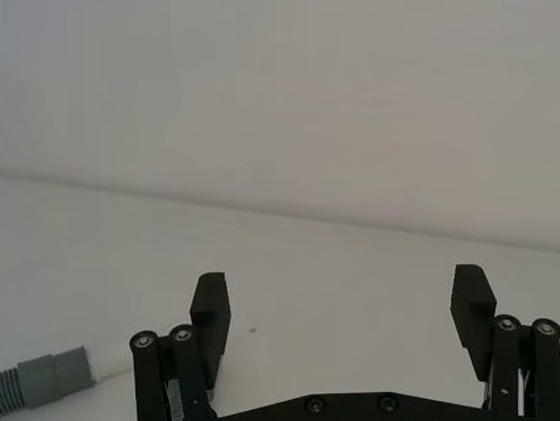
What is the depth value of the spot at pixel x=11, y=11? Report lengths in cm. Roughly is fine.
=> 47 cm
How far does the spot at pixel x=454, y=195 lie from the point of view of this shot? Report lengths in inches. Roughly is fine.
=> 17 in
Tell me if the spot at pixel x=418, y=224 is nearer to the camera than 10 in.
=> no
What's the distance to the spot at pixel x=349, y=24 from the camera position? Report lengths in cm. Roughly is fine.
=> 39 cm
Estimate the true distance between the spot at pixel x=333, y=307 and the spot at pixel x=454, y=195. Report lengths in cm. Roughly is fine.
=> 15 cm
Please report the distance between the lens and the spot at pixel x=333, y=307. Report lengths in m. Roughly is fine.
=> 0.37 m
